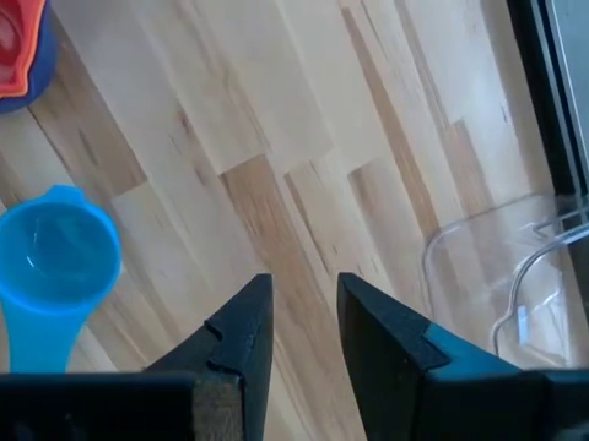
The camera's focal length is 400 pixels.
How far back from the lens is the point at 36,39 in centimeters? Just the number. 19
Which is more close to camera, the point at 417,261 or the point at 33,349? point at 33,349
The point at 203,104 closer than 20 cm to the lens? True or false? false
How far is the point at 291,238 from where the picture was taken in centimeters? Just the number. 31
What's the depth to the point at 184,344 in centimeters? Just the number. 6
